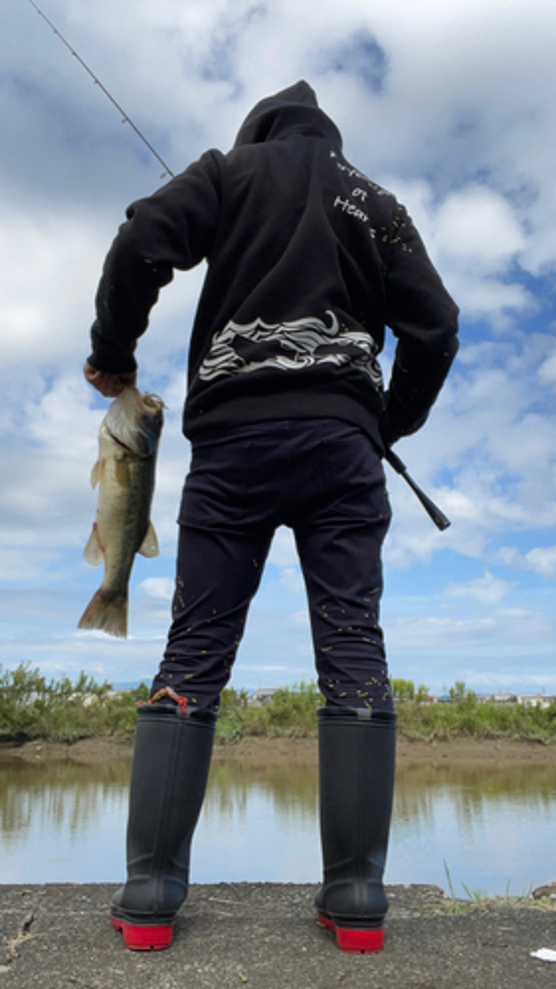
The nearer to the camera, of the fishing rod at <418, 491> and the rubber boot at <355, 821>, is the rubber boot.
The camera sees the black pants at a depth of 180 cm.
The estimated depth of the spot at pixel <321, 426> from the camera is 179 cm.
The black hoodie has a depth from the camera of 185 cm.
